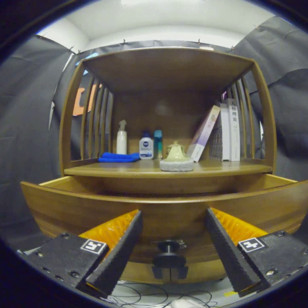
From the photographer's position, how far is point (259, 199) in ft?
0.40

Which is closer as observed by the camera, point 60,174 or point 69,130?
point 69,130

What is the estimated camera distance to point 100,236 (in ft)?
0.27

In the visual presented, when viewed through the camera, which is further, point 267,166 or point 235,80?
point 235,80

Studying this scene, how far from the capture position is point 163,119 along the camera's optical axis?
598 millimetres

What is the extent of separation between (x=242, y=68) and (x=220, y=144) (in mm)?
332

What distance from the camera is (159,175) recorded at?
270 millimetres

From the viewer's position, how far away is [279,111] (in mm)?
540

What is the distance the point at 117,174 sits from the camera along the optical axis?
279 millimetres

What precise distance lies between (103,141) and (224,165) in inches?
17.90

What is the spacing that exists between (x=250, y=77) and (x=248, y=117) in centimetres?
83.9

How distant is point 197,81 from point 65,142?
515mm

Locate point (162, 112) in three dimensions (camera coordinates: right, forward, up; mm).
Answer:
(35, 595, 216)

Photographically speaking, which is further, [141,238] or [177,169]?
[177,169]

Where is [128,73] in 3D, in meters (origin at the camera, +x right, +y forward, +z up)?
(-0.106, 0.416, 0.335)

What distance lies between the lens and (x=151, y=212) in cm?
13.5

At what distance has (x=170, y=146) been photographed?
52.4 cm
